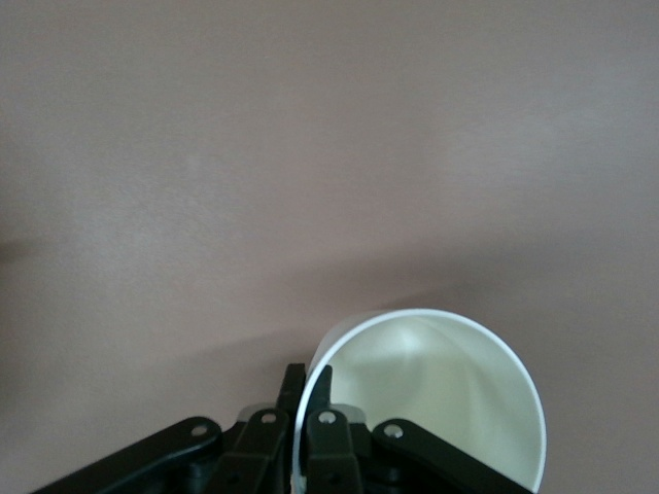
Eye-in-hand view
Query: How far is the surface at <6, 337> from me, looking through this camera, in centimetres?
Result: about 23.7 centimetres
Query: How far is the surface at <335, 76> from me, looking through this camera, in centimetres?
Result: about 25.6 centimetres
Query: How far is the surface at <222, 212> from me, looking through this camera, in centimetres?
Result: about 24.9 centimetres
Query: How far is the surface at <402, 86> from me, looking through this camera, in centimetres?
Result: about 26.0 centimetres
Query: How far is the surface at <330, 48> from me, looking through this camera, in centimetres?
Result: about 25.6 centimetres
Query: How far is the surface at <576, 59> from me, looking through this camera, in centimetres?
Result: about 27.2 centimetres
